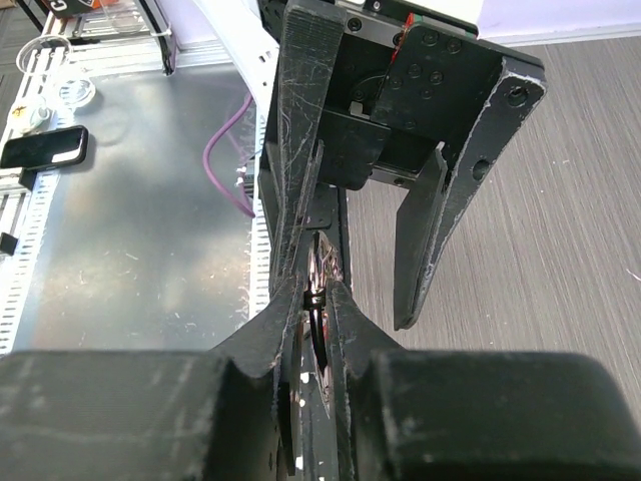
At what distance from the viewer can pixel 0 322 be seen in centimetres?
55.5

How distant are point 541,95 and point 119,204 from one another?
2.023 ft

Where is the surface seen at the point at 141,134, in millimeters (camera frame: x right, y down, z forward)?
(-311, -181, 672)

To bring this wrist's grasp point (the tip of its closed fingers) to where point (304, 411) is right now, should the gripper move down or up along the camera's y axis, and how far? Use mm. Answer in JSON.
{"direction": "down", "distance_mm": 191}

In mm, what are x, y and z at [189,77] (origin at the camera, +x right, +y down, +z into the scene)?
(-243, -298, 716)

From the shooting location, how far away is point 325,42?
146 millimetres

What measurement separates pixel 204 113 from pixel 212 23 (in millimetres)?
262

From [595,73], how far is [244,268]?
2.138 ft

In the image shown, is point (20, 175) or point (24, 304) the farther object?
point (20, 175)

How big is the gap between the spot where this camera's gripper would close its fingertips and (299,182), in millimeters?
47

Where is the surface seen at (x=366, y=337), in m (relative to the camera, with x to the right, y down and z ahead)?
(0.010, 0.022, 0.089)

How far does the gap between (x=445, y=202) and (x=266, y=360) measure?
0.13 metres

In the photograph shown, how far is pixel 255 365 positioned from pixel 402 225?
15.9 centimetres

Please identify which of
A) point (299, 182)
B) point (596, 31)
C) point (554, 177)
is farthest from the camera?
point (596, 31)

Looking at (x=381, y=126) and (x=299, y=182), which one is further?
(x=381, y=126)

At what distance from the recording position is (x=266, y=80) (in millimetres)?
449

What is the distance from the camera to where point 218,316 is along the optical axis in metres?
0.53

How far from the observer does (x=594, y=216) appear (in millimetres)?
546

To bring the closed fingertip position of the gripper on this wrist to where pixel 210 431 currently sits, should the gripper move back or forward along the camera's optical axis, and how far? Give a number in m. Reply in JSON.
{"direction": "back", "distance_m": 0.112}

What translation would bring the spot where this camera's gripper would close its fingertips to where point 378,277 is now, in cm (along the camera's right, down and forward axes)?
(7.9, 3.3, 38.8)

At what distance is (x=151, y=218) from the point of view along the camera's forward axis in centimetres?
60.2

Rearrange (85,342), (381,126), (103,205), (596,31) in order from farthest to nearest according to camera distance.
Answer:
(596,31), (103,205), (85,342), (381,126)

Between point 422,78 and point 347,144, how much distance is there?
4.9 cm

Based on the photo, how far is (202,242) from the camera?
57.8 centimetres

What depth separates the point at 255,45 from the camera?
17.24 inches

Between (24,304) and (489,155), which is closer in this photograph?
(489,155)

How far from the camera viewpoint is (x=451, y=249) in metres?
0.55
